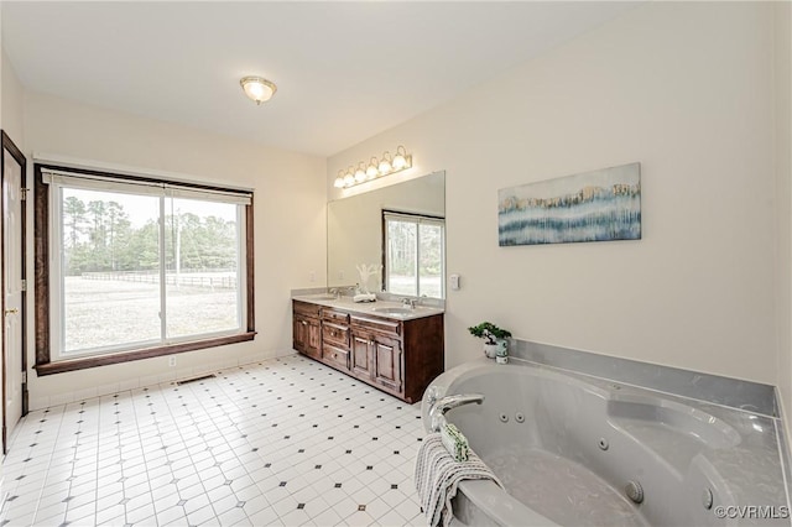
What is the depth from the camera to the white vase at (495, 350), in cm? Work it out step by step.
Edge pixels: (483, 349), (508, 349)
Actual size parallel to the image plane: about 19.5 cm
Size in the image = 508 - 483 = 25 px
Focal length: about 330 px
Distance = focal length * actual size / size in the image = 330 * 19.5 / 25 = 257.4 cm
